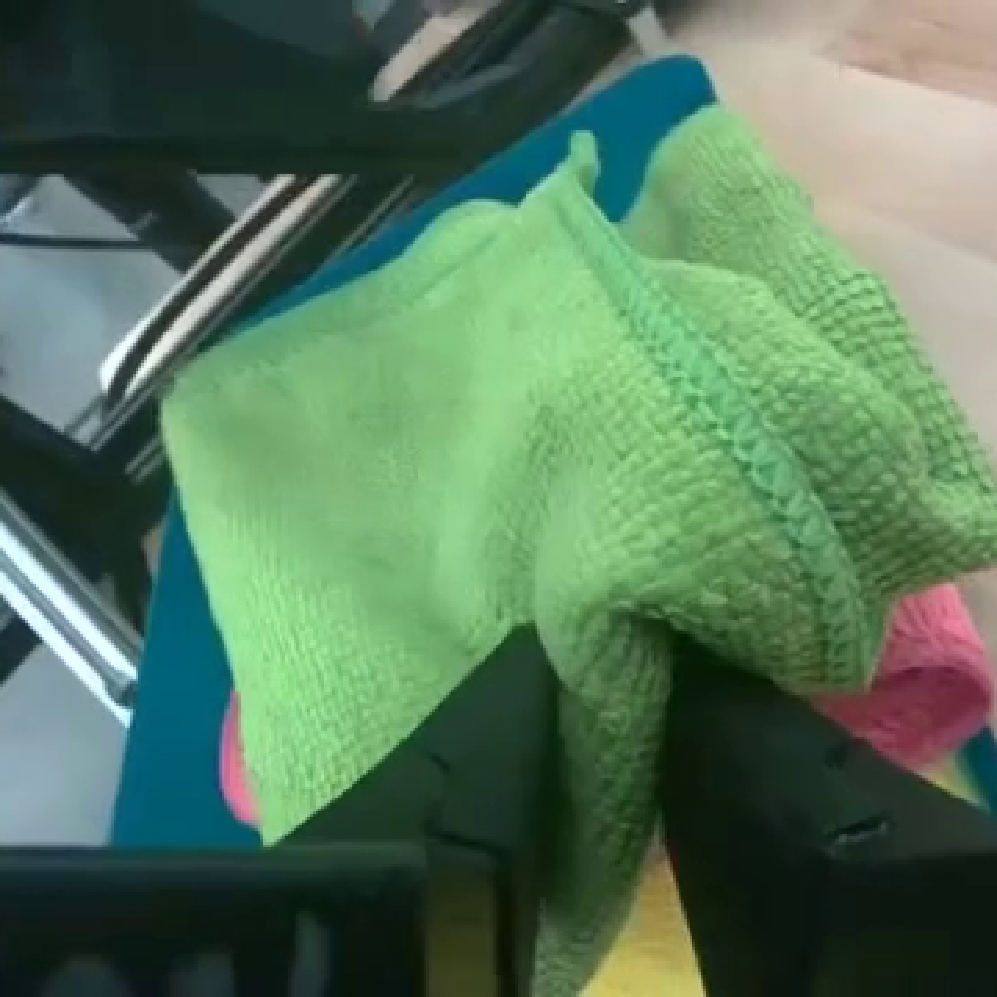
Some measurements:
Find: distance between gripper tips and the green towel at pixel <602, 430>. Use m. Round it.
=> 0.03 metres.
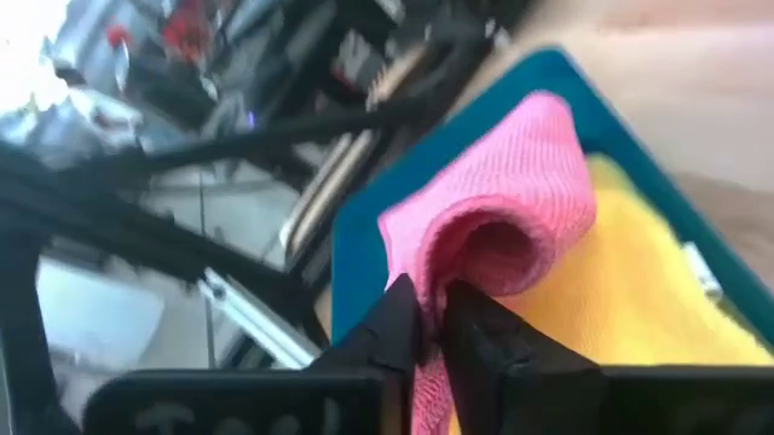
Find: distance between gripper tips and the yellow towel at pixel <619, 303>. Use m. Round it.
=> 0.07 metres.
